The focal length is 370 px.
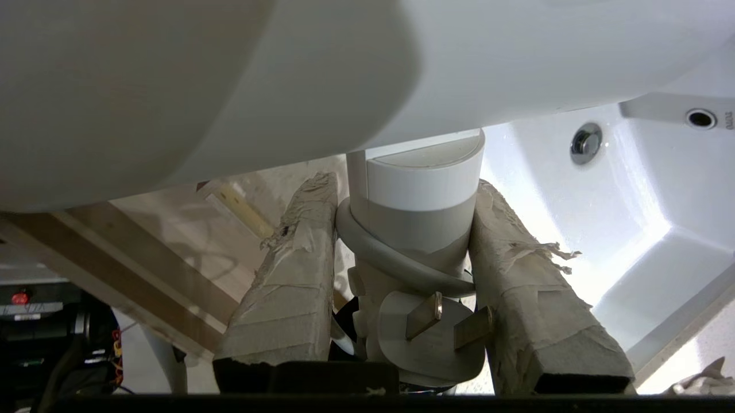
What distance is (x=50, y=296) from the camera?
0.721m

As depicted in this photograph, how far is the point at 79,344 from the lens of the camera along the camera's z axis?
32.53 inches

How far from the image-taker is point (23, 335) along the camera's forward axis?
0.771m

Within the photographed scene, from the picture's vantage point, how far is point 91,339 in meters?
0.837

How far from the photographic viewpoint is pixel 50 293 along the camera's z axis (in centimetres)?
71.9
